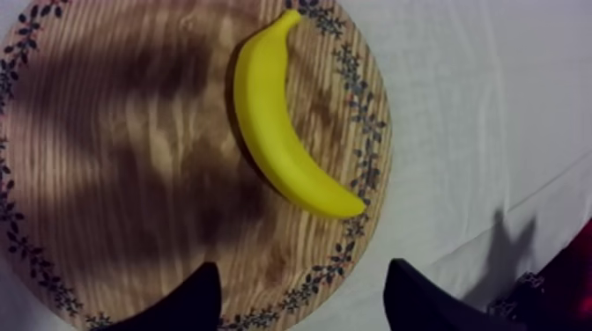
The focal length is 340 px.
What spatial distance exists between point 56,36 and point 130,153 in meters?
0.106

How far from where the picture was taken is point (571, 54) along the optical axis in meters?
0.365

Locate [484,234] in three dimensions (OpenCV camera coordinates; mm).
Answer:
(210, 74, 334)

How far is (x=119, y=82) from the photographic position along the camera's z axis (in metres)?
0.208

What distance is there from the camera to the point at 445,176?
0.990 ft

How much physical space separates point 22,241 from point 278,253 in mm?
208

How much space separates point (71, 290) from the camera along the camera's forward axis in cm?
21.4

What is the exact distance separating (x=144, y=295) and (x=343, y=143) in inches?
7.72

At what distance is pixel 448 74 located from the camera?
289 mm

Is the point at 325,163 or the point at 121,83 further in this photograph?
the point at 325,163

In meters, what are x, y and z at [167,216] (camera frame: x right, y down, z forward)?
(-0.093, 0.035, 0.233)

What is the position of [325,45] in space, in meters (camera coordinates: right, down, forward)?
(0.022, -0.091, 0.240)

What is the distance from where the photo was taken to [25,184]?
0.627 feet

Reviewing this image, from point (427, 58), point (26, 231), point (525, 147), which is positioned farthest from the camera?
point (525, 147)

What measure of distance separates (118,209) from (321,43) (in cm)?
19.1

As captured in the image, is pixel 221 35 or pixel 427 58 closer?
pixel 221 35

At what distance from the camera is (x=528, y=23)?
322 millimetres

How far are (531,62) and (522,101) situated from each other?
0.057 metres

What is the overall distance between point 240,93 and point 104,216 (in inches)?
5.23

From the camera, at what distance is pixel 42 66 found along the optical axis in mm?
186

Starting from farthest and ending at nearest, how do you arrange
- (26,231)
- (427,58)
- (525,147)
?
(525,147), (427,58), (26,231)

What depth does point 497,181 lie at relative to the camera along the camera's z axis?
32.9cm

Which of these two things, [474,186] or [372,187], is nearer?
[372,187]
